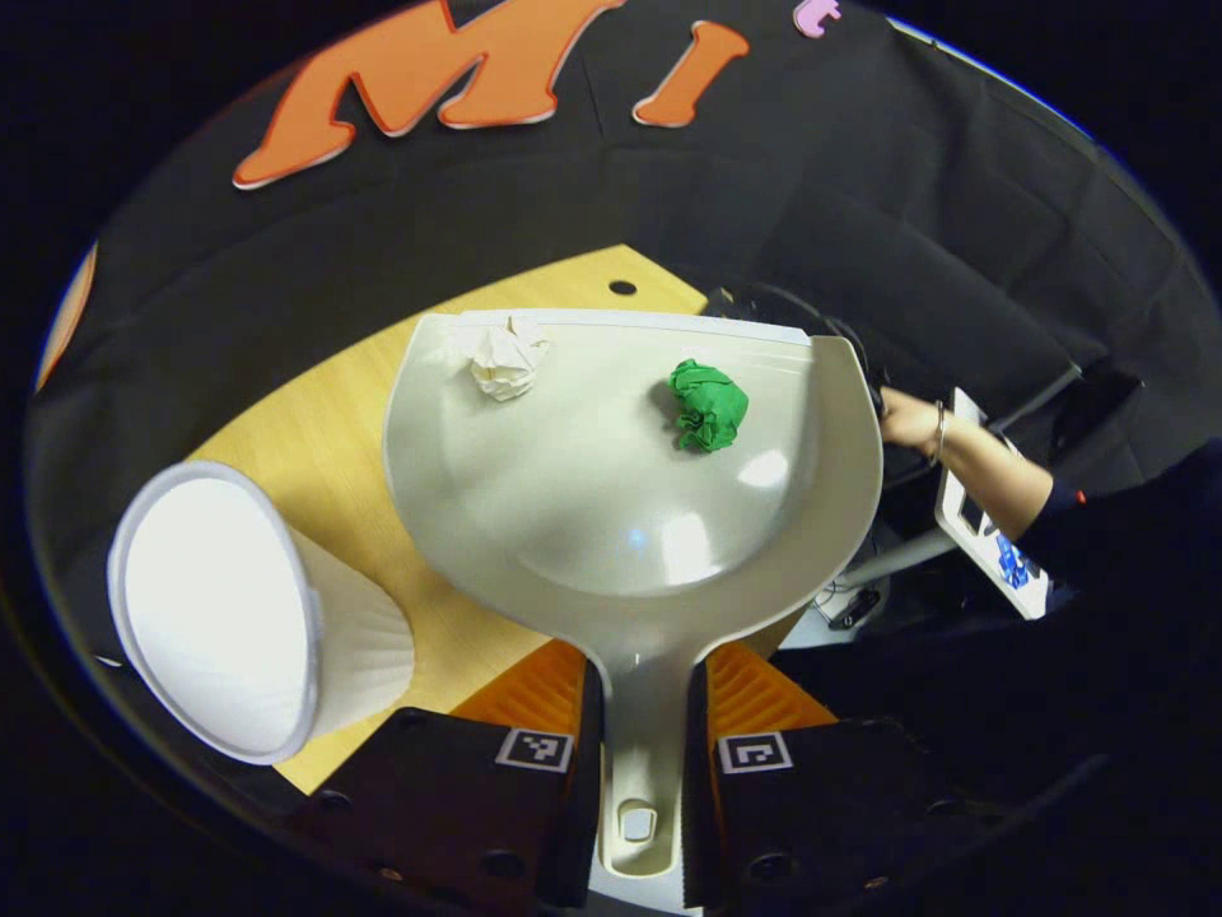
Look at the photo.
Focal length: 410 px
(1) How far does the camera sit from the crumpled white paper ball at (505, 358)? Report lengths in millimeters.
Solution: 162 mm
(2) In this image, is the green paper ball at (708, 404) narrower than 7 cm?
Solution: yes
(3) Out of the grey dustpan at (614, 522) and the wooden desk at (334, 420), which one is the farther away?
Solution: the wooden desk
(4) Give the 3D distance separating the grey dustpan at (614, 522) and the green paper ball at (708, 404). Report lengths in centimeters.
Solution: 6.8 cm
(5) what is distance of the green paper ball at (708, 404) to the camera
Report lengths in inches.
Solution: 6.5 in
